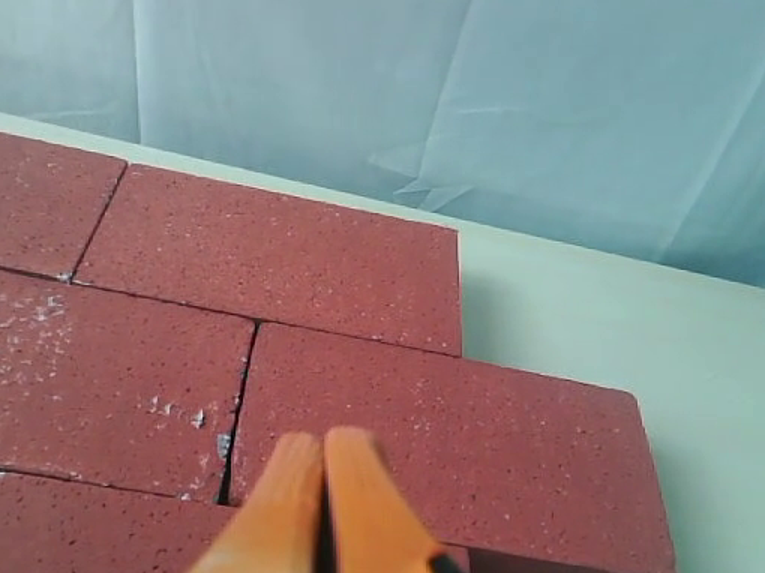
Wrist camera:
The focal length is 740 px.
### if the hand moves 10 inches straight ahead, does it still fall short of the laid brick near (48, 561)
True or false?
false

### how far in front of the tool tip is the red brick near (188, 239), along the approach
Something like 35.8 centimetres.

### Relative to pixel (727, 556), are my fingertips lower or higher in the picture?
In the picture, the fingertips appear higher than pixel (727, 556).

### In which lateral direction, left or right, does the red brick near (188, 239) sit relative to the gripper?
Easy: left.

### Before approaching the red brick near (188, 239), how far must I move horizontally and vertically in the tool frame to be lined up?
The gripper should go 8.8 centimetres left and 6.5 centimetres down.

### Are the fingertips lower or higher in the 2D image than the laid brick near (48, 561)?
In the 2D image, the fingertips appear higher than the laid brick near (48, 561).

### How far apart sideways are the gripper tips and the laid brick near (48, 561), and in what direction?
12.2 centimetres left, more or less.

